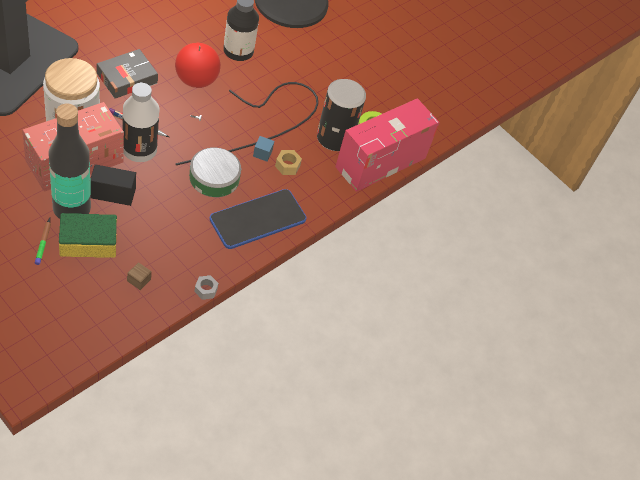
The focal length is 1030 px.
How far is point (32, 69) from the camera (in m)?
1.798
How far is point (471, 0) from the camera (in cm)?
211.2
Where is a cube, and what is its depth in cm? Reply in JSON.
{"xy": [139, 276], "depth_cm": 157.6}
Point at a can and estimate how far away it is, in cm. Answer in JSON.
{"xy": [340, 112], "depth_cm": 173.4}
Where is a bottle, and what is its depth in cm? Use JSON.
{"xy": [241, 31], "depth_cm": 184.5}
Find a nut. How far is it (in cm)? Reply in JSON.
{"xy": [209, 282], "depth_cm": 161.1}
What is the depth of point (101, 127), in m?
1.660
